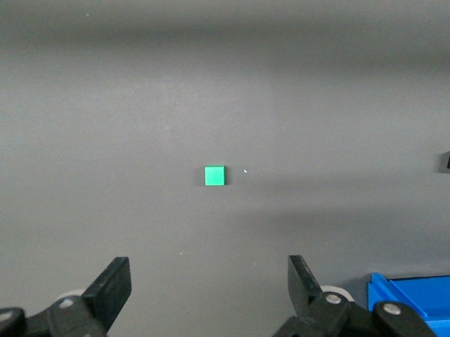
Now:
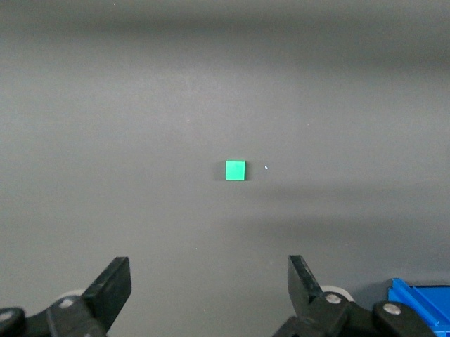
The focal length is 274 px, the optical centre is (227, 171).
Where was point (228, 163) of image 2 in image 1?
[207, 168]
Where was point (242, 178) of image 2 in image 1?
[221, 183]
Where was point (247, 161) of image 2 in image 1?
[226, 166]
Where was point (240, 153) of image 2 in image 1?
[219, 158]
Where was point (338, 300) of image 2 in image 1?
on the gripper
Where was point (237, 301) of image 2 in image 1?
[223, 302]
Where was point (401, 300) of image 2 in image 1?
[379, 293]
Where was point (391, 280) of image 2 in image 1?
[370, 275]
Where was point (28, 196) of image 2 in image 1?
[9, 209]
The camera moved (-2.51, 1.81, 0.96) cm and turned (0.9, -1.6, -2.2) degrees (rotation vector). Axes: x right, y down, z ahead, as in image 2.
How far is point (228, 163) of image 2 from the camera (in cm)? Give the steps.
Same point in image 1: (207, 168)
Lens distortion: small
With the camera's turn undone = (207, 168) rotated by (-0.9, 1.6, 2.2) degrees = (215, 172)
Disparity in x = 215 − 228 = -13 px
Pixels from centre = 215 − 227 = -12 px
Depth = (focal length × move right − pixels from centre × move ahead) ÷ disparity = (274 × (-2.51) − (-12) × 0.96) ÷ (-13) = (-687.74 − (-11.52)) ÷ (-13) = -676.22 ÷ (-13) = 52.0 cm
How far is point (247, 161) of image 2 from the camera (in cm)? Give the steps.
Same point in image 1: (226, 166)
Lens distortion: small
With the camera's turn undone = (226, 166) rotated by (-0.9, 1.6, 2.2) degrees = (234, 170)
Disparity in x = 234 − 247 = -13 px
Pixels from centre = 234 − 227 = 7 px
Depth = (focal length × move right − pixels from centre × move ahead) ÷ disparity = (274 × (-2.51) − 7 × 0.96) ÷ (-13) = (-687.74 − 6.72) ÷ (-13) = -694.46 ÷ (-13) = 53.4 cm
